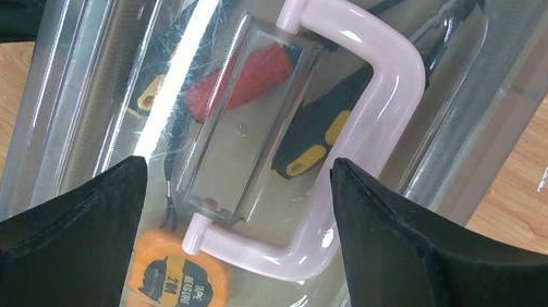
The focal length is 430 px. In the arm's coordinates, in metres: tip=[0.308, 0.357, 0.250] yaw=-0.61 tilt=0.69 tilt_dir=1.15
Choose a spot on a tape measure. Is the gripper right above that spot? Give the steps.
Tape measure: pixel (180, 290)
Going straight down, the gripper lands at: (247, 153)
Error right in the picture ~ -0.045 m
Error up in the picture ~ -0.093 m
Picture right, in the arm's axes = (cos(yaw), sin(yaw)) = (cos(-0.61), sin(-0.61)) = (0.820, -0.573)
Picture up, in the arm's axes = (-sin(yaw), cos(yaw)) = (0.573, 0.820)
Move = error right * picture right + error up * picture up = -0.045 * (0.820, -0.573) + (-0.093) * (0.573, 0.820) = (-0.090, -0.050) m
Target = tip + move = (0.308, 0.357) + (-0.090, -0.050) = (0.218, 0.307) m
Length of the move = sqrt((-0.090)**2 + (-0.050)**2) = 0.103 m
Lined up (within 0.02 m)? 0.103 >= 0.02, so no
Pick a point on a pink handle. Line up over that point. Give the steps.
Pink handle: pixel (379, 119)
Going straight down, the gripper lands at: (247, 153)
Error right in the picture ~ 0.048 m
Error up in the picture ~ 0.018 m
Picture right, in the arm's axes = (cos(yaw), sin(yaw)) = (cos(-0.61), sin(-0.61)) = (0.820, -0.573)
Picture up, in the arm's axes = (-sin(yaw), cos(yaw)) = (0.573, 0.820)
Move = error right * picture right + error up * picture up = 0.048 * (0.820, -0.573) + 0.018 * (0.573, 0.820) = (0.050, -0.013) m
Target = tip + move = (0.308, 0.357) + (0.050, -0.013) = (0.358, 0.344) m
Length of the move = sqrt(0.050**2 + (-0.013)**2) = 0.052 m
Already lined up (within 0.02 m)? 0.052 >= 0.02, so no
